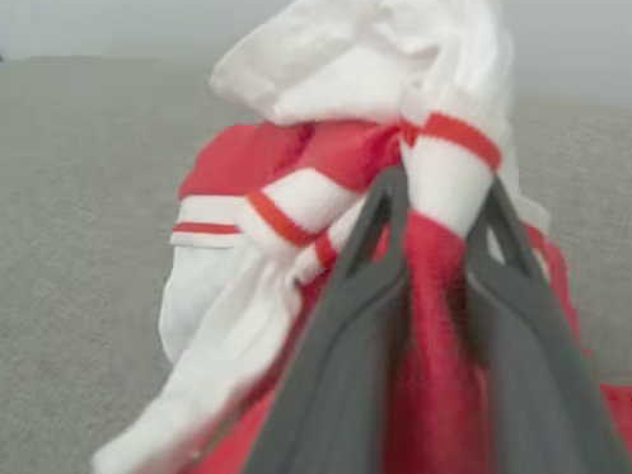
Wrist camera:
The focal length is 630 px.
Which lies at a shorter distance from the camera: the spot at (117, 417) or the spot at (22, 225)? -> The spot at (117, 417).
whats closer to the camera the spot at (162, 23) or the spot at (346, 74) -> The spot at (346, 74).
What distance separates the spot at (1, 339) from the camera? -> 33.1 centimetres.
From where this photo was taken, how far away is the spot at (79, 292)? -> 34.0 centimetres.
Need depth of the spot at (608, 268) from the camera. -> 25.1 centimetres.
